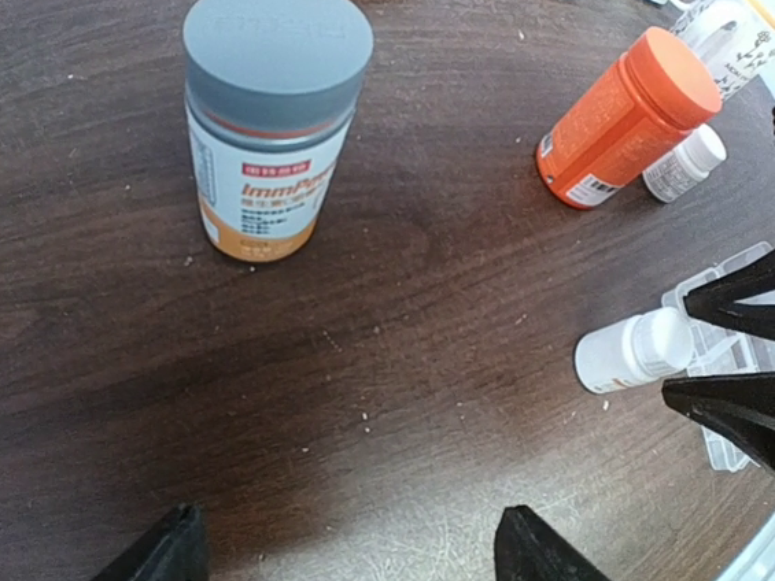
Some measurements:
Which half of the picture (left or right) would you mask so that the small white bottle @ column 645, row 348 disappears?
Right.
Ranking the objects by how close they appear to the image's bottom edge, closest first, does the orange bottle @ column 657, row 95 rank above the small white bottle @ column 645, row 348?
No.
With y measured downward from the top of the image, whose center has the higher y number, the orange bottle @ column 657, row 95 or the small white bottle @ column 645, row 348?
The small white bottle.
